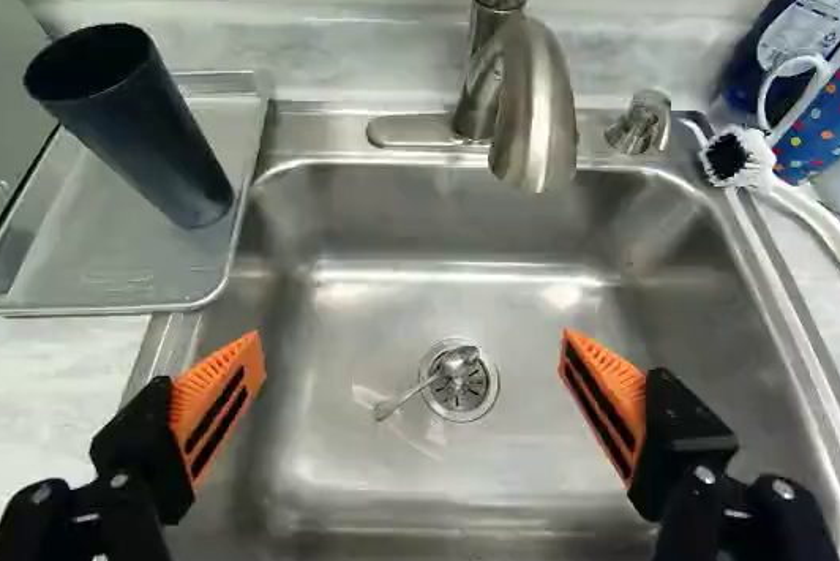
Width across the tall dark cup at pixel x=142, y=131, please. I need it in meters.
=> 0.080 m
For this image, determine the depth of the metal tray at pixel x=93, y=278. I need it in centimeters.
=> 34.7 cm
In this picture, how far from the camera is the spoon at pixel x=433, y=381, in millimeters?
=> 501 mm
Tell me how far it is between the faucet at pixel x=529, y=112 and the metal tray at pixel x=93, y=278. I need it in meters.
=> 0.400 m
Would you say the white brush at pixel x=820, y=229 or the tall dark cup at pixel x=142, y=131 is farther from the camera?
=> the white brush
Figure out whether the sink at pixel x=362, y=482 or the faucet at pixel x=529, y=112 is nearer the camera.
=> the faucet
